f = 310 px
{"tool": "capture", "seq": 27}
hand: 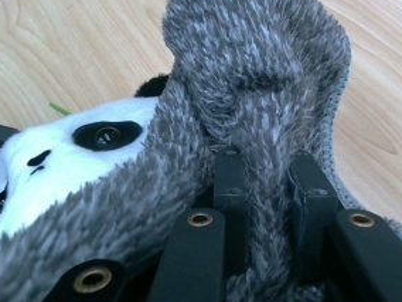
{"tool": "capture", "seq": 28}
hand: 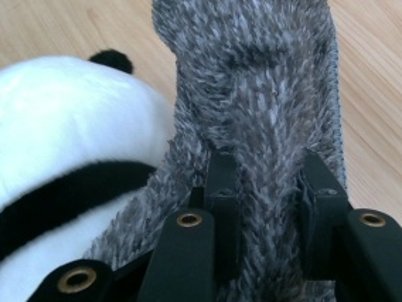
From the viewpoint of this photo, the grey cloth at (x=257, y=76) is 89 millimetres away.
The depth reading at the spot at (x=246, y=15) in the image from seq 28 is 89 millimetres.
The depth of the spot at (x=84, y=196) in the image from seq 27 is 97 millimetres.
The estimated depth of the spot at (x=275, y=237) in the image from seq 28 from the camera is 81 millimetres.
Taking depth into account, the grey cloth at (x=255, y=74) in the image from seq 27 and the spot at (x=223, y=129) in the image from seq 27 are 20 millimetres apart.
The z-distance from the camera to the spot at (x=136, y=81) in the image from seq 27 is 262 millimetres.
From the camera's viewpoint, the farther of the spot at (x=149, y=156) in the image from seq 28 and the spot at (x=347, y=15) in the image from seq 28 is the spot at (x=347, y=15) in the image from seq 28.
